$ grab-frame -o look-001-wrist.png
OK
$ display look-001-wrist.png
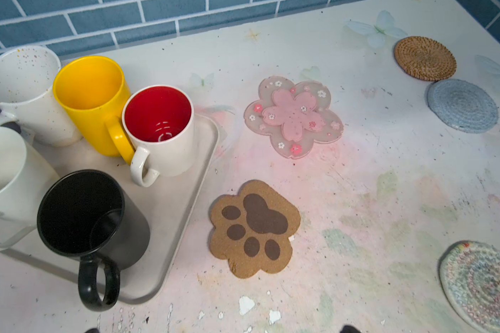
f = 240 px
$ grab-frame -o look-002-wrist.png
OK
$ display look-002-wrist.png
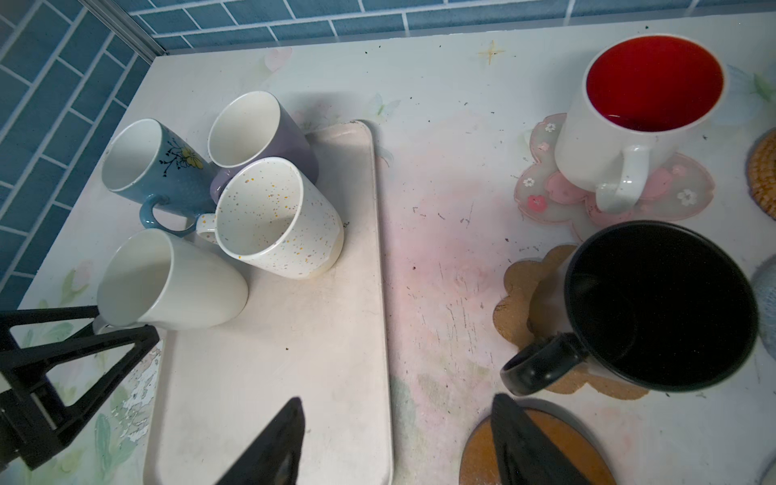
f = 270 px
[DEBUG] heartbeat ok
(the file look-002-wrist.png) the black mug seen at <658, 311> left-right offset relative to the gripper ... 18.4 cm right
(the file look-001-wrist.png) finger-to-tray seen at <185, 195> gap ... 25.0 cm
